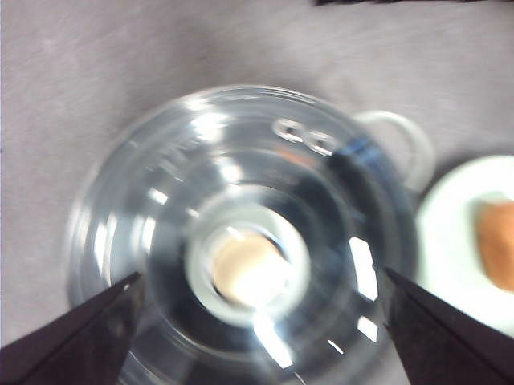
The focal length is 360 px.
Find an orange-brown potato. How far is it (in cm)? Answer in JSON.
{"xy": [498, 241], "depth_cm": 36.0}
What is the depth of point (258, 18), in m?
0.417
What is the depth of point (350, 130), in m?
0.260
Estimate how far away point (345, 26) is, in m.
0.420
